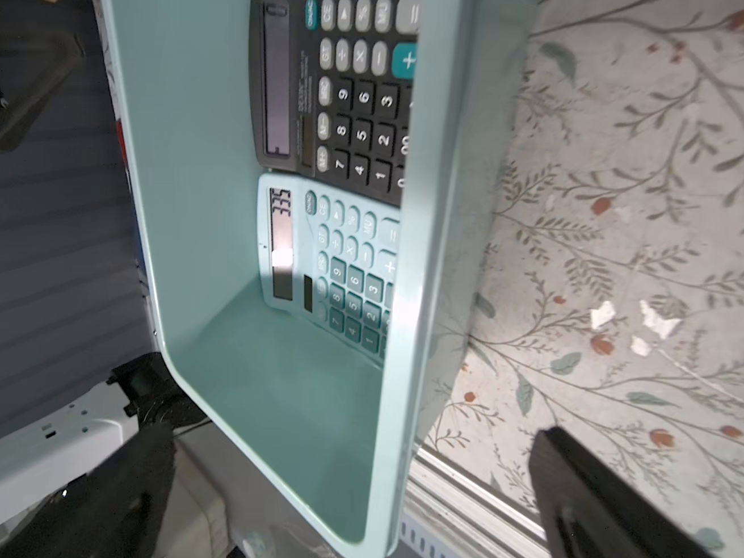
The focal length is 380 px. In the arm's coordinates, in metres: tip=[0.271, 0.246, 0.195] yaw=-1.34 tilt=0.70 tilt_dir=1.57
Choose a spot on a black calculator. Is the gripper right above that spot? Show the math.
Black calculator: at (332, 59)
Where the gripper would land: (552, 240)
Offset right in the picture ≈ -0.126 m
Offset up in the picture ≈ 0.097 m
Picture right, in the arm's axes = (cos(yaw), sin(yaw)) = (cos(-1.34), sin(-1.34)) = (0.229, -0.973)
Picture up, in the arm's axes = (-sin(yaw), cos(yaw)) = (0.973, 0.229)
Move = offset right × picture right + offset up × picture up = -0.126 × (0.229, -0.973) + 0.097 × (0.973, 0.229) = (0.066, 0.145) m
New position = tip + move = (0.271, 0.246) + (0.066, 0.145) = (0.337, 0.391) m
Length of the move = √(0.066² + 0.145²) = 0.159 m
Lined up (within 0.02 m)? 0.159 ≥ 0.02, so no
